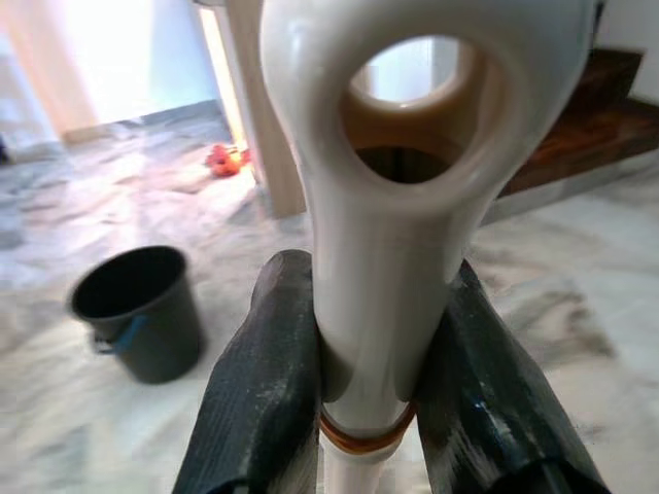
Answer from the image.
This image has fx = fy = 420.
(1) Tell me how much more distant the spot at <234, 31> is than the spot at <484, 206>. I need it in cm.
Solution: 119.8 centimeters
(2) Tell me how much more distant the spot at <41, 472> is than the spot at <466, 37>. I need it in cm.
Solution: 85.0 centimeters
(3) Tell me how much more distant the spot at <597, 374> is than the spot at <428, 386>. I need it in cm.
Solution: 86.4 centimeters
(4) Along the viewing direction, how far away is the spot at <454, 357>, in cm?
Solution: 6.3 centimeters
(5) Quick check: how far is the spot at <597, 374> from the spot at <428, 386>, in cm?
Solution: 107.0 centimeters
